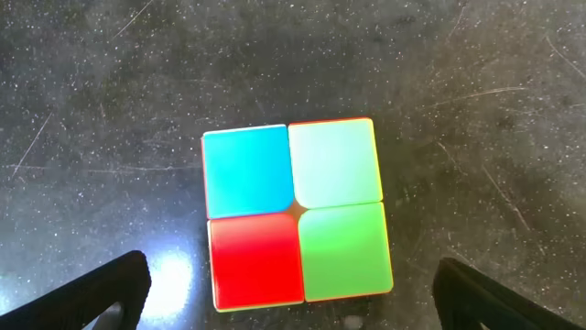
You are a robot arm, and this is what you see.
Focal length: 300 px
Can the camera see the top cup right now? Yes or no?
No.
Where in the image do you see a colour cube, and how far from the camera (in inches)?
298,215, 3 in
